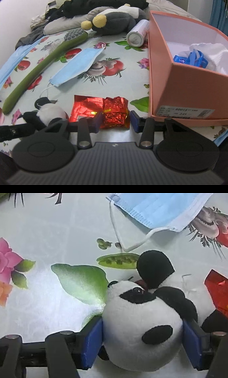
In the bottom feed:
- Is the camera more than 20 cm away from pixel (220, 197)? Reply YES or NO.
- YES.
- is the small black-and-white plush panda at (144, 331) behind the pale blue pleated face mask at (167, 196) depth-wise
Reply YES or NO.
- NO.
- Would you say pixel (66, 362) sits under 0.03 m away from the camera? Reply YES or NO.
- NO.
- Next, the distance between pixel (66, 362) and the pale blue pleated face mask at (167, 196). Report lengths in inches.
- Roughly 11.1 in.
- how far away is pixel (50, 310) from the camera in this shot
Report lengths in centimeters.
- Roughly 18.9 cm.
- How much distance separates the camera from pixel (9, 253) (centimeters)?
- Roughly 19.5 cm.
